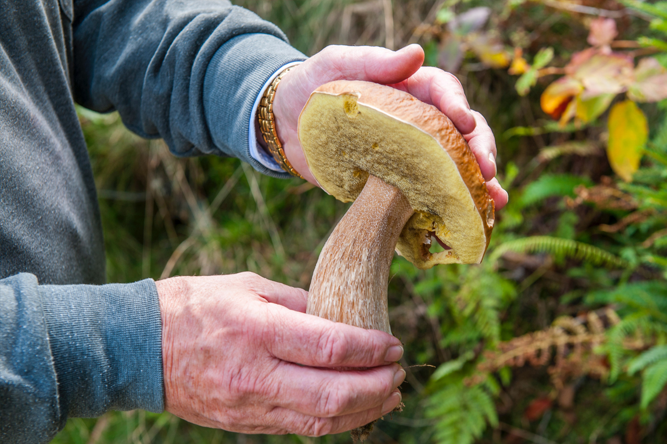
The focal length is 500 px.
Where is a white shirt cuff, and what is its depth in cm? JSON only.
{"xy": [252, 136], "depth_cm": 31.8}
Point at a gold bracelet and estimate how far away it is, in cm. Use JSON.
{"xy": [271, 126], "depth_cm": 31.3}
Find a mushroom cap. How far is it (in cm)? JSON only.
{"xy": [402, 162], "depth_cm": 23.2}
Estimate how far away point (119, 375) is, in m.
0.221
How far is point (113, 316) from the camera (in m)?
0.221
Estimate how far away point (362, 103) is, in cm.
21.2
